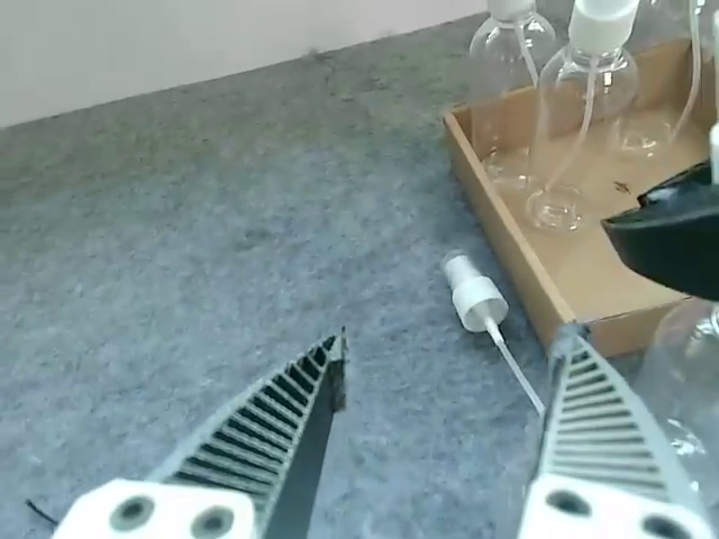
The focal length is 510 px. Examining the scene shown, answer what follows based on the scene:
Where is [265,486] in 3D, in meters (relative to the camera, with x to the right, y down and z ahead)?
(-0.016, 0.037, 0.085)

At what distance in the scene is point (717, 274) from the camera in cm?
10.6

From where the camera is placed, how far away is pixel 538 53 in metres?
0.236

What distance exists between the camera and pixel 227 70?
441mm

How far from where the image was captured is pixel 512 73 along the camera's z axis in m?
0.243

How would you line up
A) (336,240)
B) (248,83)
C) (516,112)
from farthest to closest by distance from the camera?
(248,83)
(336,240)
(516,112)

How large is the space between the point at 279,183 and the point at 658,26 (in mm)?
231

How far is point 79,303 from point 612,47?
314mm

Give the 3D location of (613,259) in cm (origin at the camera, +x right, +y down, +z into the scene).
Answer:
(12.9, -0.4, 25.8)

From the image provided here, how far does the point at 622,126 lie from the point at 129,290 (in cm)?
31.8

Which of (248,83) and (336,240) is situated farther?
(248,83)

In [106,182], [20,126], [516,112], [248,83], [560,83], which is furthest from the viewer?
[20,126]

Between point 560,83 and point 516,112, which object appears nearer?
point 560,83

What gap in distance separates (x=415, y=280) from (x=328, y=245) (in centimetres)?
6.0

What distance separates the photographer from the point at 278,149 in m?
0.367

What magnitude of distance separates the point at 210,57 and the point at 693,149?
1.198ft

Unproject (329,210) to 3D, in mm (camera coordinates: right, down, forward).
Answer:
(-19, -37, 321)

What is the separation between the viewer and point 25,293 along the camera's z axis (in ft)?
1.083

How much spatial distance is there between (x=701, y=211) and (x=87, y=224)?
36.7 cm

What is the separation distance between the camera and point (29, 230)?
0.368 metres

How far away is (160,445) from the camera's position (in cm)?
24.8

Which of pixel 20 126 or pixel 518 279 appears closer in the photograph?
pixel 518 279

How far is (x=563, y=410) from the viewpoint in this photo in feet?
0.314
